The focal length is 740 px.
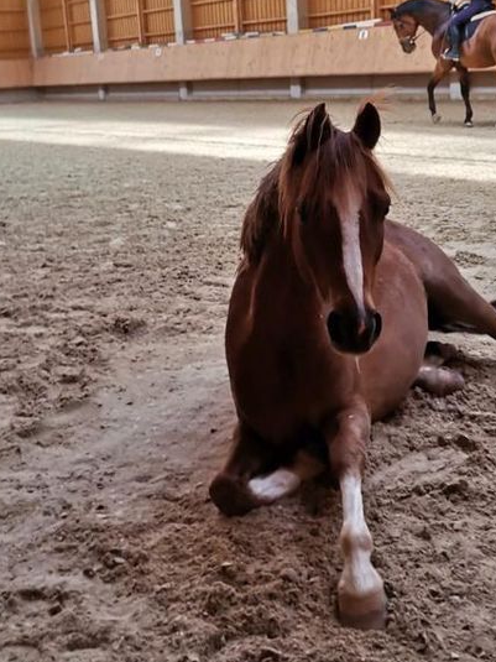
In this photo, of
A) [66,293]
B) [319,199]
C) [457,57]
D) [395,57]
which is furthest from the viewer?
[395,57]

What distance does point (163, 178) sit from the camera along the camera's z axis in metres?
8.37

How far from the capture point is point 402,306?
100 inches

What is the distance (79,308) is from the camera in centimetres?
413

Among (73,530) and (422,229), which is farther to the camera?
(422,229)

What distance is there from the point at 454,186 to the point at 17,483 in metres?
5.45

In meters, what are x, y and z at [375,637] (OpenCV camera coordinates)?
(0.28, 0.65, 1.64)

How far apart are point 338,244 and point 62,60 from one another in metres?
32.2

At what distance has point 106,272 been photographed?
4.77 m

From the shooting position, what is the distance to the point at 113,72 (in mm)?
28016

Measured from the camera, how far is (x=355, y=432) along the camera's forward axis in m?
2.12

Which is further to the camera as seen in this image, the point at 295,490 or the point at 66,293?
the point at 66,293

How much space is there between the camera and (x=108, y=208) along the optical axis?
6859 mm

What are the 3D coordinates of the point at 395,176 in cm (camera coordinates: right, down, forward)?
(153, -161, 754)

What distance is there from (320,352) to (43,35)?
35311mm

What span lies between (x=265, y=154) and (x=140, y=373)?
688 centimetres

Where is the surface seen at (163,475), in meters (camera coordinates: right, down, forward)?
(-0.26, 0.45, 2.42)

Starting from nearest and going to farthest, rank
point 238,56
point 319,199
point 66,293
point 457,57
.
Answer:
point 319,199 < point 66,293 < point 457,57 < point 238,56

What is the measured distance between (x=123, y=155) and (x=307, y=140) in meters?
9.51

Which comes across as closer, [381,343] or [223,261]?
[381,343]

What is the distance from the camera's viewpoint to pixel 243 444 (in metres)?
2.22

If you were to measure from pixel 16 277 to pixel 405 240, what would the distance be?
2.77 metres

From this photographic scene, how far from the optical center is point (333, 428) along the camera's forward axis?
2143mm
